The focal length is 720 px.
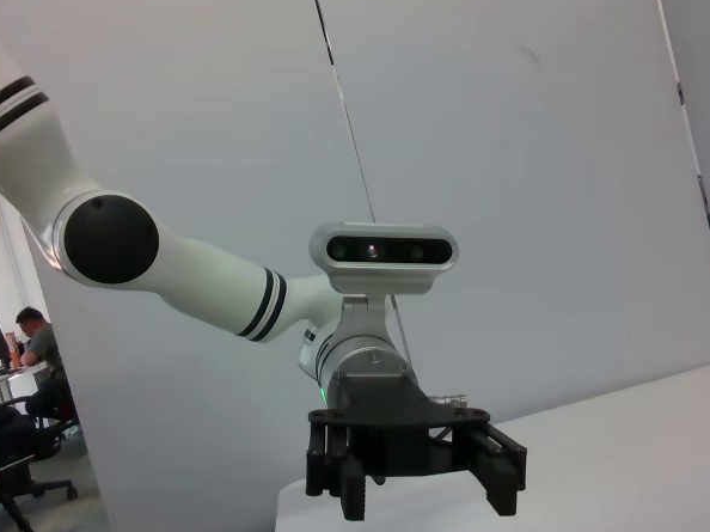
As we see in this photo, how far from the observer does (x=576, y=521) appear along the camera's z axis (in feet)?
1.86

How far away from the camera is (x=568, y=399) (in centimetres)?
90.2

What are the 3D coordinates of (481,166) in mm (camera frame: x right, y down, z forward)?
(156, -122, 895)

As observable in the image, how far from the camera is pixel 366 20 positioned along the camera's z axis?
2.895ft

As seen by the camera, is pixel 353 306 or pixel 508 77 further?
pixel 508 77

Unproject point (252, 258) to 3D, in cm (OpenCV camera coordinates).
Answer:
(-12.4, -0.9, 87.9)

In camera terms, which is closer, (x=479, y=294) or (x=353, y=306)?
(x=353, y=306)

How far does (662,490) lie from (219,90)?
0.64 metres

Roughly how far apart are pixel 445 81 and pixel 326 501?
0.51 metres

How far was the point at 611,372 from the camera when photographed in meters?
0.91

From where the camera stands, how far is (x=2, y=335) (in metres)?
4.67

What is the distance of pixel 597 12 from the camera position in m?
0.90

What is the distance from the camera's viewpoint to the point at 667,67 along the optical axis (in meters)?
0.90

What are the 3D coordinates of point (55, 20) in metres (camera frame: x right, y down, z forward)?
(-0.350, -0.286, 0.858)

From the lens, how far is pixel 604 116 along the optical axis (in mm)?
902

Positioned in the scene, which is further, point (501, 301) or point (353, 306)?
point (501, 301)

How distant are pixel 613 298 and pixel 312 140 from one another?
42.3 cm

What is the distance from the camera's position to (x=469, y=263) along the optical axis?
898mm

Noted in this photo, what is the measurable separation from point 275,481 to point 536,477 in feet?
1.11

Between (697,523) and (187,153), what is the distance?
652mm

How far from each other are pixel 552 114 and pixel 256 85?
14.33 inches
